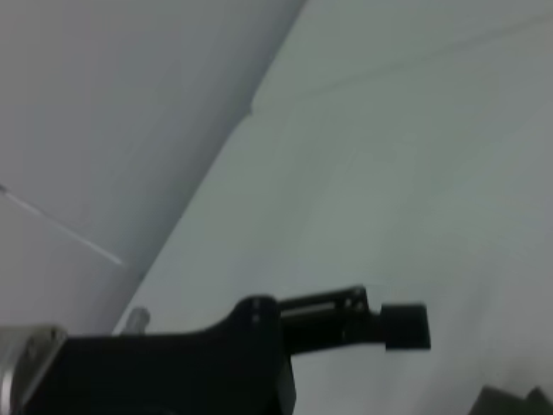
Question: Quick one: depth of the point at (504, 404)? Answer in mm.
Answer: 323 mm.

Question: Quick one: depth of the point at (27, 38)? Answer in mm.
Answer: 838 mm.

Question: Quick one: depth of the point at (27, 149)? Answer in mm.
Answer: 842 mm.

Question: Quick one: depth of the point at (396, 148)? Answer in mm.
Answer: 585 mm.

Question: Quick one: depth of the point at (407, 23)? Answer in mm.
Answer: 689 mm.

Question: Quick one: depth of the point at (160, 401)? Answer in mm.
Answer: 296 mm.

